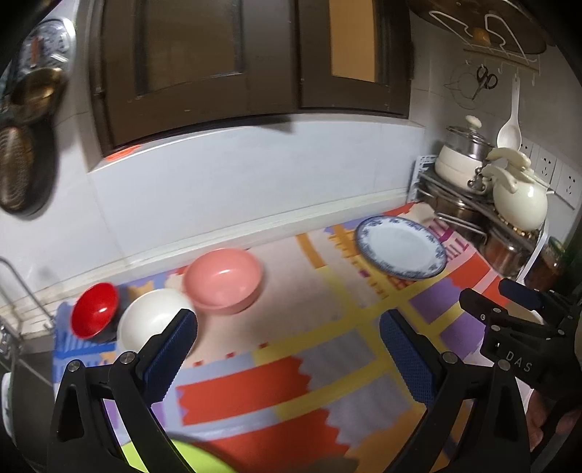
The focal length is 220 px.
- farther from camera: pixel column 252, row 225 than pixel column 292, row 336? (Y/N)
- Y.
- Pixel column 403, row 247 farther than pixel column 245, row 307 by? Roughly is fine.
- 12 centimeters.
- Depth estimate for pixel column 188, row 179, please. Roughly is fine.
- 34 centimeters.
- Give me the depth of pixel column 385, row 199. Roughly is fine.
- 54 centimeters.
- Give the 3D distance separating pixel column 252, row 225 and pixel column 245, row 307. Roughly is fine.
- 18 centimeters.
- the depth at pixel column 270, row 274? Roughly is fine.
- 40 centimeters.
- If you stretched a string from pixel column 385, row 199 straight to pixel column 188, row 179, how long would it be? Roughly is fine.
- 47 centimeters.
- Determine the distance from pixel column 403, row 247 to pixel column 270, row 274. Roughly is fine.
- 30 centimeters.
